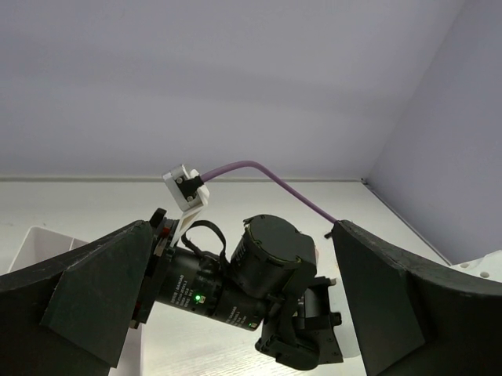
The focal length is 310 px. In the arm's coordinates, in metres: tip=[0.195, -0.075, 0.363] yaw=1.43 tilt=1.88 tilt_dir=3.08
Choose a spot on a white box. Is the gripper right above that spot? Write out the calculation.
White box: at (42, 244)
Spot straight below the gripper: below the image
Gap right in the image ~ -0.217 m
Gap up in the image ~ 0.184 m
Image right, in the arm's axes = (cos(yaw), sin(yaw)) = (cos(1.43), sin(1.43)) = (0.140, 0.990)
Image up, in the arm's axes = (-sin(yaw), cos(yaw)) = (-0.990, 0.140)
Move = gap right * image right + gap up * image up = -0.217 * (0.140, 0.990) + 0.184 * (-0.990, 0.140) = (-0.213, -0.189) m
Goal = tip + move = (0.195, -0.075) + (-0.213, -0.189) = (-0.018, -0.264) m
Length of the move = sqrt((-0.213)**2 + (-0.189)**2) = 0.285 m
Lined up (within 0.02 m)? 0.285 >= 0.02, so no
